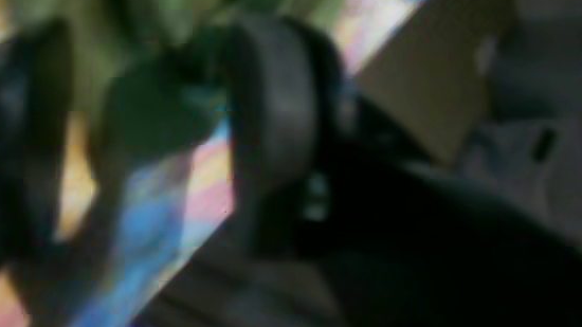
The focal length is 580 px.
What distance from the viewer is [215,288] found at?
10.01 inches

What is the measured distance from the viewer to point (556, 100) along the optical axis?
6.228 ft

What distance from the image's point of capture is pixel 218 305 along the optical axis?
253 mm

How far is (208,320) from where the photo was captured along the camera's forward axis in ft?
0.846

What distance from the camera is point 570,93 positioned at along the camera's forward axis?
1.866m
